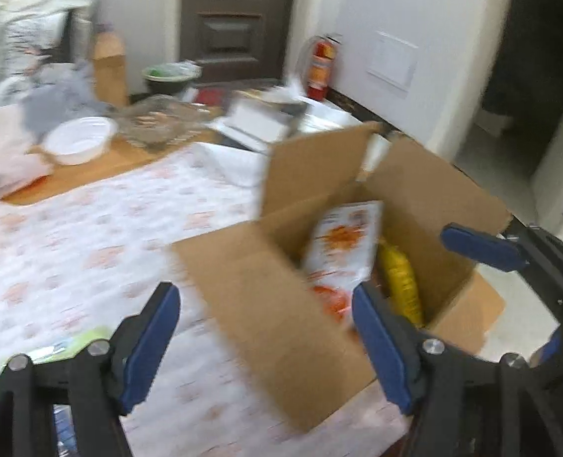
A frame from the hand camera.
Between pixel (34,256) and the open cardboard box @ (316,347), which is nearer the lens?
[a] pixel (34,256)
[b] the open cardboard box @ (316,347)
[b] the open cardboard box @ (316,347)
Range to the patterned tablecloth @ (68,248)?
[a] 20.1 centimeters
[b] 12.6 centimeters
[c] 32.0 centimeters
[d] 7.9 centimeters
[c] 32.0 centimeters
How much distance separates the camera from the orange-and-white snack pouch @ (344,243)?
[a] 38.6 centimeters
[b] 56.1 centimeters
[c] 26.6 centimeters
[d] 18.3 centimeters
[c] 26.6 centimeters
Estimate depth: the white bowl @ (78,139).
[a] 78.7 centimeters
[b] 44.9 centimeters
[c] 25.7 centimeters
[b] 44.9 centimeters
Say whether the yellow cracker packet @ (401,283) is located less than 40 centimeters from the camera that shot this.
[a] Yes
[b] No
[a] Yes
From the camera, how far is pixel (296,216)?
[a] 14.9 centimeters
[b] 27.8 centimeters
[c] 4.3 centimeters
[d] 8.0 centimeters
[b] 27.8 centimeters
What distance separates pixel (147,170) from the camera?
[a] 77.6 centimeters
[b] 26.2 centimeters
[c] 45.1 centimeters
[c] 45.1 centimeters
